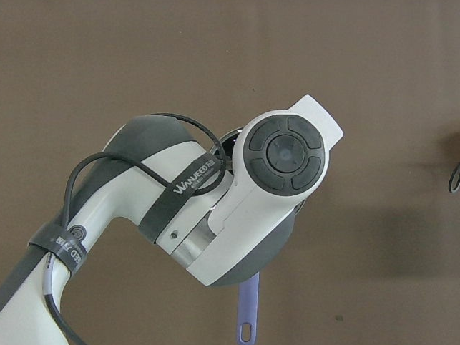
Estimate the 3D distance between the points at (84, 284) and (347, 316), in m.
0.461
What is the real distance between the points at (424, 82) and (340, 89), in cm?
15.7
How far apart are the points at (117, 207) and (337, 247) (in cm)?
51.6
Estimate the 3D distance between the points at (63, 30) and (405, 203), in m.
0.711
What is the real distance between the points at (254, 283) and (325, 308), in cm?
16.8
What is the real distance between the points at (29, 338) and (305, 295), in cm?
56.5
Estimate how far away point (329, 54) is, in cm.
92.1
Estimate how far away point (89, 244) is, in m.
0.410
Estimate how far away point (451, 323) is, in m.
0.852
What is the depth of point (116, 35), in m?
0.920
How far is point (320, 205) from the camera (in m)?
0.880
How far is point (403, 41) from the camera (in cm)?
92.5
